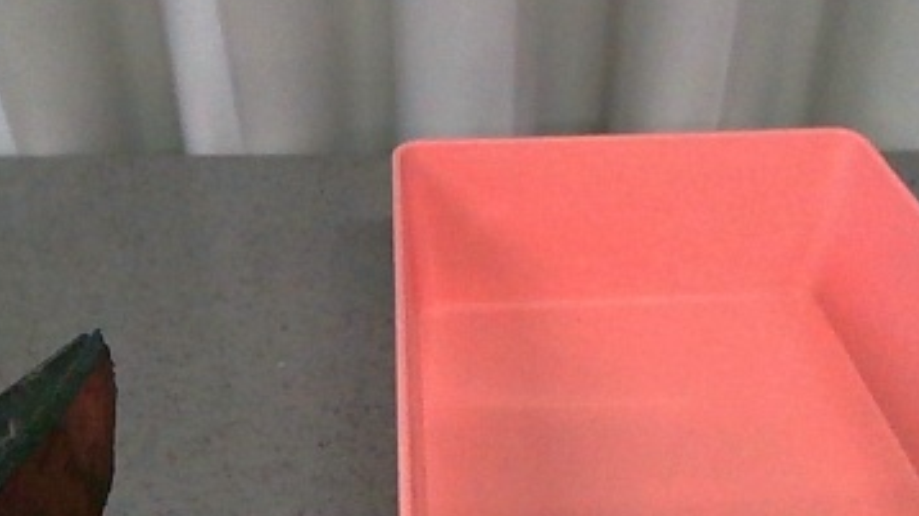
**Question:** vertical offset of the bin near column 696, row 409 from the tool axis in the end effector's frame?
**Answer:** Move 29.1 centimetres down.

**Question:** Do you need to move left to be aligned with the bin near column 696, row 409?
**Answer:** No.

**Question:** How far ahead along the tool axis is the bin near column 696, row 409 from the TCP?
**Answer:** Roughly 28.9 centimetres ahead of the tips.

